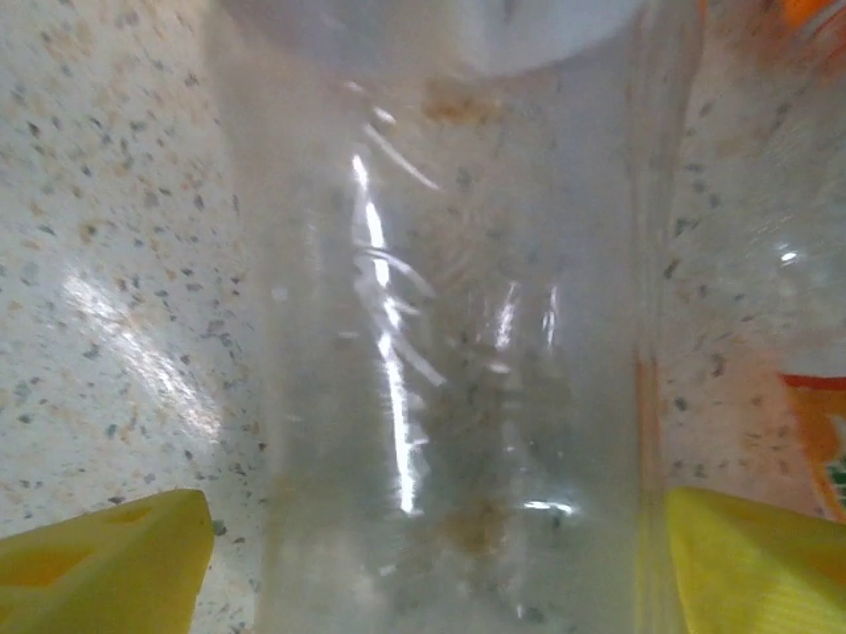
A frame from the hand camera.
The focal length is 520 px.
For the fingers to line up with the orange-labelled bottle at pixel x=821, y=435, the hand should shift 6.1 centimeters to the right.
